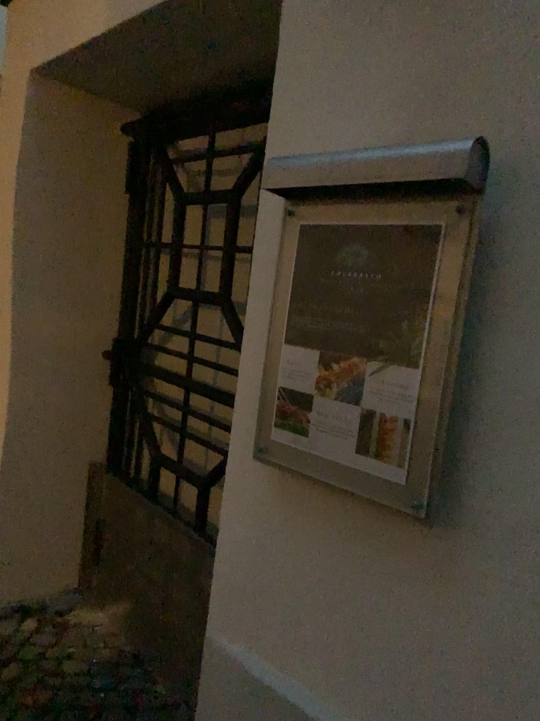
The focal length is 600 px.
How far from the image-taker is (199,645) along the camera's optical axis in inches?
75.7

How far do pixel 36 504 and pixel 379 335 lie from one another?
199 cm

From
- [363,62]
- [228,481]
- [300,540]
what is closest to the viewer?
[363,62]

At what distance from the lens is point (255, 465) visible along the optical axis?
1235 millimetres

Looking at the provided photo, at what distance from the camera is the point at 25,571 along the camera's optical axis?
2.49 meters

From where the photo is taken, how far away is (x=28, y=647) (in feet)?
7.18

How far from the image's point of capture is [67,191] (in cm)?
237

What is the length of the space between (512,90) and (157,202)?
179 centimetres

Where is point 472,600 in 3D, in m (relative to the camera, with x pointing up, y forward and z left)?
(-0.39, 0.94, -0.32)

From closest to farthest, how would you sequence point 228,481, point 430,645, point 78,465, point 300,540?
point 430,645 < point 300,540 < point 228,481 < point 78,465

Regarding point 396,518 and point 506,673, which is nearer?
point 506,673

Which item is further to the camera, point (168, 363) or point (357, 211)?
point (168, 363)

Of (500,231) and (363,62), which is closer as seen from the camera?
(500,231)

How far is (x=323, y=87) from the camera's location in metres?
1.14

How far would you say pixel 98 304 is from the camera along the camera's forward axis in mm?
2514

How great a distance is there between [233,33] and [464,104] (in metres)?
0.98

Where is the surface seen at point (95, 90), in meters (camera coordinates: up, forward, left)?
(1.01, 2.31, 0.67)

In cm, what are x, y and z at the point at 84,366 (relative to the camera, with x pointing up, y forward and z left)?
(-6, 252, 78)

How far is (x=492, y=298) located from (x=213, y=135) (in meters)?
1.53

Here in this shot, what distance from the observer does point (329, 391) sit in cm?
107

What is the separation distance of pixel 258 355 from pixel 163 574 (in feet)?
4.02

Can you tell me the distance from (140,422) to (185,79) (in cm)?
133

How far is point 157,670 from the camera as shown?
2.08 meters
